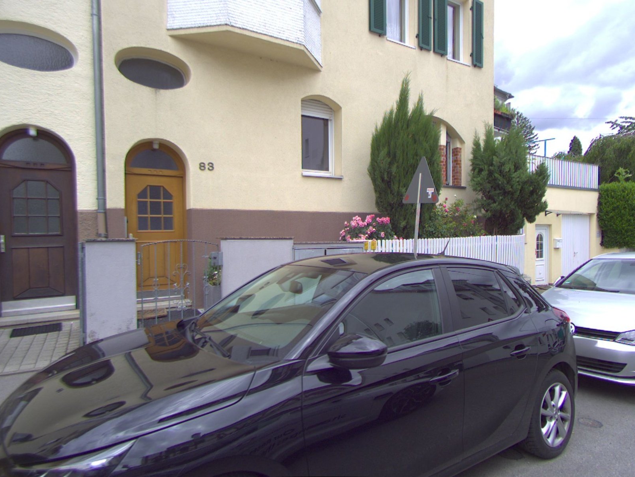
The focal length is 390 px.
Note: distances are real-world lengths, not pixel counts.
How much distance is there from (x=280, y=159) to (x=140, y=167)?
252cm

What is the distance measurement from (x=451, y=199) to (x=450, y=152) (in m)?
1.31

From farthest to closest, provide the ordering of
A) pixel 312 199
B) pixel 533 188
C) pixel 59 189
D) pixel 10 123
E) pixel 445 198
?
pixel 445 198, pixel 533 188, pixel 312 199, pixel 59 189, pixel 10 123

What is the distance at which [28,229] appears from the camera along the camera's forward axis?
603 centimetres

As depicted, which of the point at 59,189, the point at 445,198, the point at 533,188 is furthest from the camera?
the point at 445,198

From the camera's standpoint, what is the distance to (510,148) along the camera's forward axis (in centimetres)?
910

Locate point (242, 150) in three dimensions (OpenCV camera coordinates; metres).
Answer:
(-1.38, -1.56, 7.29)

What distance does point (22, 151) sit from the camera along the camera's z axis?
235 inches

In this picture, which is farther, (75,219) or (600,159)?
(600,159)

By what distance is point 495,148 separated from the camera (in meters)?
9.19

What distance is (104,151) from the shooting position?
6209mm

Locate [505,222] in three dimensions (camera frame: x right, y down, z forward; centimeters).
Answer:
(467, -38, 963)

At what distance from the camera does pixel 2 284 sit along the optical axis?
587 centimetres

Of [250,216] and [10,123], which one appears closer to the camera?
[10,123]

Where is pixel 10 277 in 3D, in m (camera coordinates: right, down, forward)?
(-4.57, 0.56, 5.91)

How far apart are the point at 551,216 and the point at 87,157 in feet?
44.6

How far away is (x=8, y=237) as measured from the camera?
5907 mm

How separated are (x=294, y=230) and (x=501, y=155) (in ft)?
17.2

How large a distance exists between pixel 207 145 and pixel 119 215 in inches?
73.1

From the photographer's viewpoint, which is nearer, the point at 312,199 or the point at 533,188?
the point at 312,199

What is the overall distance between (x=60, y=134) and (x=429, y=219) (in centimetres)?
660

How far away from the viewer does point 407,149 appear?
25.3 feet

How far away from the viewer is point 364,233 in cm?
759
